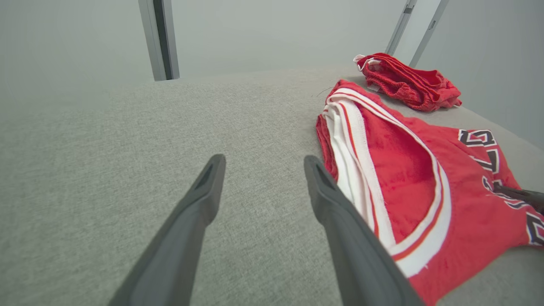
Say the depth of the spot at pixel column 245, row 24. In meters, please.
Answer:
0.626
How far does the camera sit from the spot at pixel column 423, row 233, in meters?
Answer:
0.145
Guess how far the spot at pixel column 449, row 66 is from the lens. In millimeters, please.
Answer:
930
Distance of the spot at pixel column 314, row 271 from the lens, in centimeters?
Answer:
12.5
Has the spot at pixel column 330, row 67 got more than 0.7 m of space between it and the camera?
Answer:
nope
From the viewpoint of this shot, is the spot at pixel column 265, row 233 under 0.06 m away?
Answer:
nope
